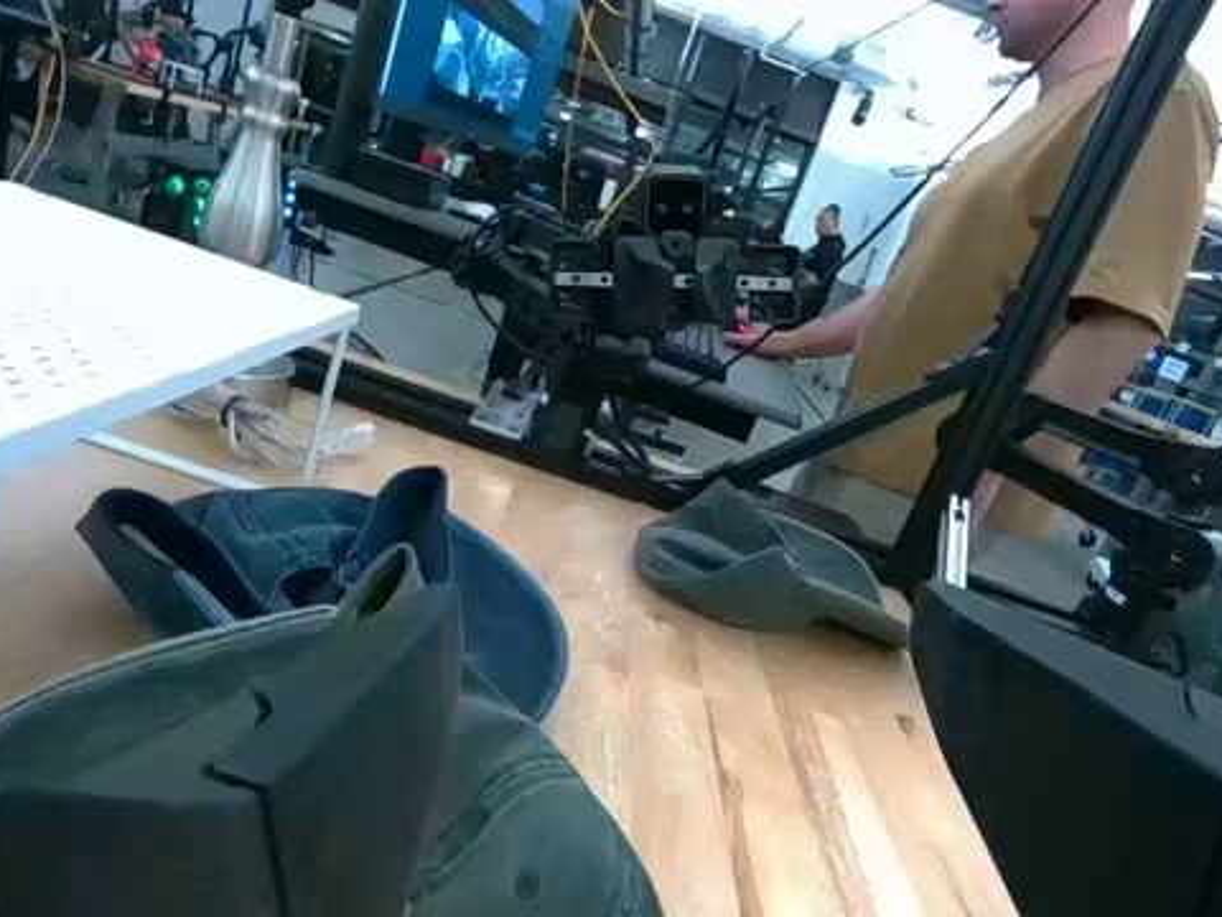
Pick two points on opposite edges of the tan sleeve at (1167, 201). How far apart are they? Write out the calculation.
Real span ~ 20.4 cm
Opposite edges: (1121, 309), (1210, 103)
Span in pixels = sqrt((1210 - 1121)**2 + (309 - 103)**2) = 224 px
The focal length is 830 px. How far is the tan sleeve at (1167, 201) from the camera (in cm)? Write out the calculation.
Depth = focal length * real span / span in pixels = 830 * 20.4 / 224 = 75.6 cm
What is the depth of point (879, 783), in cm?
46.1
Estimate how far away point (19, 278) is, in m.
0.343
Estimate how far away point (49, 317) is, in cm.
31.5
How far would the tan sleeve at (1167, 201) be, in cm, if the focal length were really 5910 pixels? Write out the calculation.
Depth = focal length * real span / span in pixels = 5910 * 20.4 / 224 = 538.2 cm
